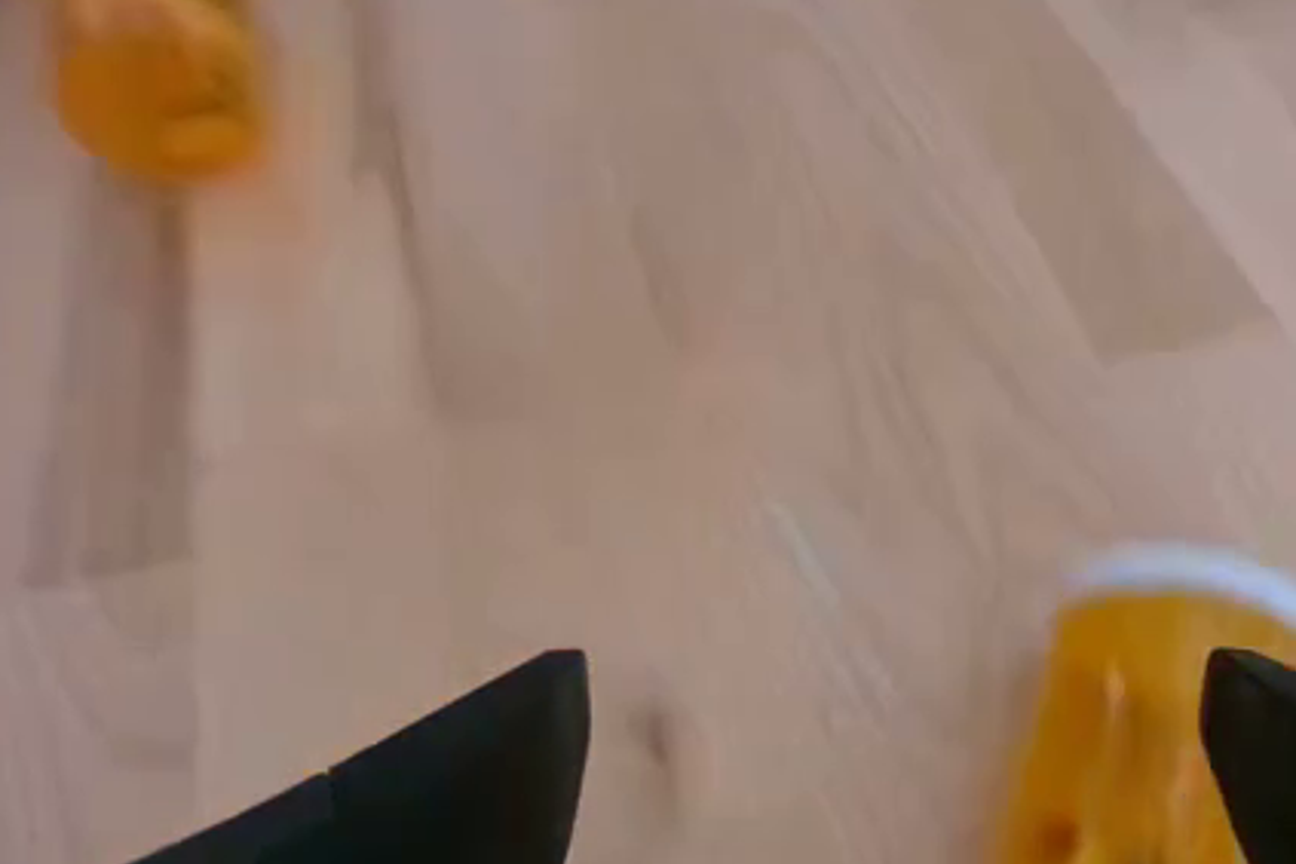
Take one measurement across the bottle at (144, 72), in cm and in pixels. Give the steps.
Physical size ~ 4.2 cm
Endpoints: (56, 72), (258, 72)
Size in pixels = 258 - 56 = 202 px
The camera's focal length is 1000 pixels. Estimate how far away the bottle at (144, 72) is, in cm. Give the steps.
Depth = focal length * physical size / size in pixels = 1000 * 4.2 / 202 = 20.8 cm
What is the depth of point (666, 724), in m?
0.17
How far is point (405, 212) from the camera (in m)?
0.23
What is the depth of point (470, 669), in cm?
17.0
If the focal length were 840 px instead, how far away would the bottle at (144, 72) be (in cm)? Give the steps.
Depth = focal length * physical size / size in pixels = 840 * 4.2 / 202 = 17.5 cm
